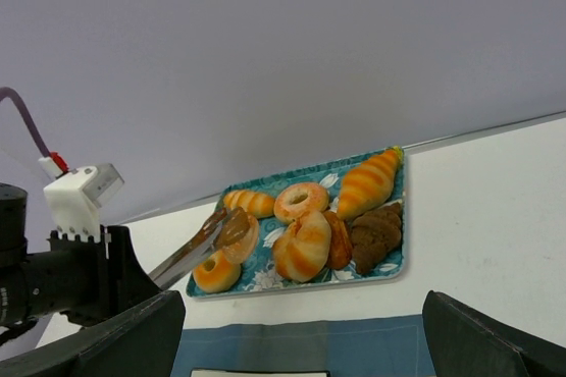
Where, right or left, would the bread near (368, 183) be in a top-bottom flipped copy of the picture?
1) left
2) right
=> 2
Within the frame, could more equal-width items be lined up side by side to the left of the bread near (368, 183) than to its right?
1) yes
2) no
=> 1
